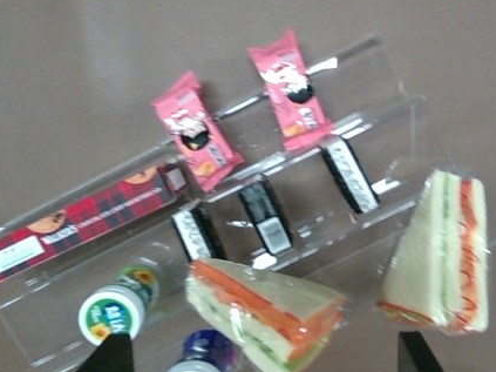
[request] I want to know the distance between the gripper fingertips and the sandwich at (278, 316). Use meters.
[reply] 0.204 meters
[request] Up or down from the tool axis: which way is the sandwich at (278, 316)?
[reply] down
